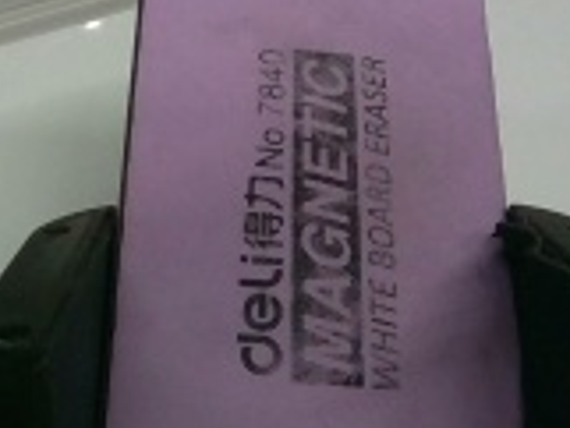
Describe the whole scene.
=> A purple whiteboard eraser with dark printed text running up its face fills the middle of the view. Dark gripper fingers are on its left and right sides. Behind it is a plain, pale whitish-grey surface.
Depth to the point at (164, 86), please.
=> 95 mm
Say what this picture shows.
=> A purple Deli magnetic whiteboard eraser is seen up close between two dark gripper fingers, in front of a pale surface.
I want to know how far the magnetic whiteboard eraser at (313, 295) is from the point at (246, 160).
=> 18 mm
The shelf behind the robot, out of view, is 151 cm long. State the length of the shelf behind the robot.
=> 151 cm
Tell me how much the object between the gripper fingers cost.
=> I can't tell its price from the photo.
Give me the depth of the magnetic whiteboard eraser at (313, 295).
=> 87 mm
